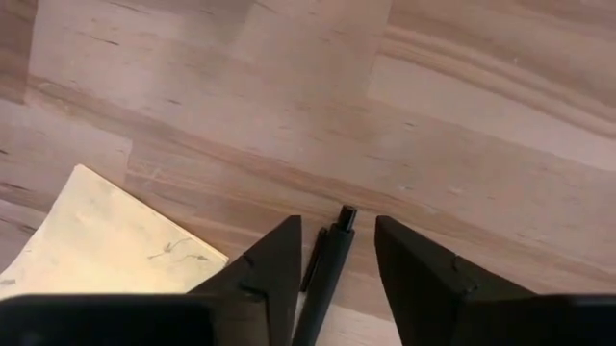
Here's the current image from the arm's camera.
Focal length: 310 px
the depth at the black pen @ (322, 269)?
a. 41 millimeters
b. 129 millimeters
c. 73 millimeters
b
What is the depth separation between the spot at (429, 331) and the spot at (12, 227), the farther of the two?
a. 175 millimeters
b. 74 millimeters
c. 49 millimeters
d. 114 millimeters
b
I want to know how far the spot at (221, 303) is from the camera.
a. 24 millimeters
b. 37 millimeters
b
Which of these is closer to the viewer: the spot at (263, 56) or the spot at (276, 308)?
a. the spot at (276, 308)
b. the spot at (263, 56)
a
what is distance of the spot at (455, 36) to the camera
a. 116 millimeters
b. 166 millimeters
a
